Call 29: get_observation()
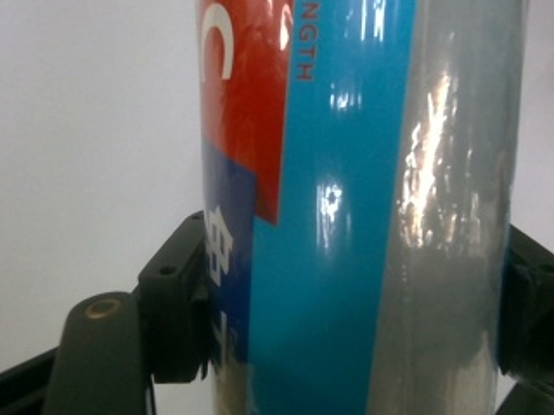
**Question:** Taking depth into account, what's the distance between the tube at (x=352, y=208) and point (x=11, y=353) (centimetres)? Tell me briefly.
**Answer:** Approximately 24.9 cm.

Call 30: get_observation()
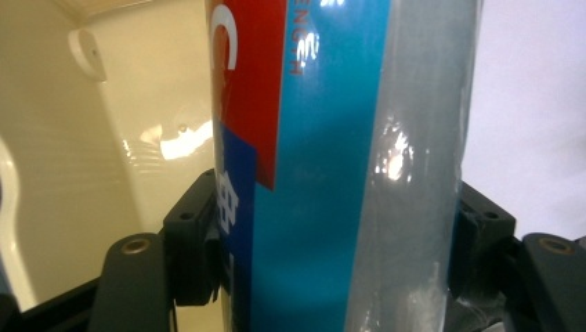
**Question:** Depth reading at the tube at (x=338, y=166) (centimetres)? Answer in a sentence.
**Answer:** It's 5.7 cm away.

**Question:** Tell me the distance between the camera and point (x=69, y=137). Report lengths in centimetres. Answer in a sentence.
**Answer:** Point (x=69, y=137) sits about 24.9 cm away.

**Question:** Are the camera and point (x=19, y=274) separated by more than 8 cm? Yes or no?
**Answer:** yes

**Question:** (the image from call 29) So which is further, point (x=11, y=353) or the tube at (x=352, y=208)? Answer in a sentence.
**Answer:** Point (x=11, y=353) is deeper.

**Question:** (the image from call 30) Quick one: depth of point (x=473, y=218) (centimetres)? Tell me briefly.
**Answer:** Approximately 7.1 cm.

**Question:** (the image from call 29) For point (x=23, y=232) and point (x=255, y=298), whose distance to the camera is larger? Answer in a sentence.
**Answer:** Point (x=23, y=232) lies farther out.

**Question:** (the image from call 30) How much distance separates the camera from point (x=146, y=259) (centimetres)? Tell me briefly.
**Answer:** Estimated at 6.2 cm.

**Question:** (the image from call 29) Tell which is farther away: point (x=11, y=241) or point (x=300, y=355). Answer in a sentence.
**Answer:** Point (x=11, y=241) is more distant.

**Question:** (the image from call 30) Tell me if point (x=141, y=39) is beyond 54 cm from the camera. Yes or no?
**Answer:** no

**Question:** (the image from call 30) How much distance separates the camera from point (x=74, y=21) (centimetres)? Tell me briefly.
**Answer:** Approximately 30.5 cm.

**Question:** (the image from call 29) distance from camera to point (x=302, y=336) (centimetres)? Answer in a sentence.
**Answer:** The depth is 6.0 cm.

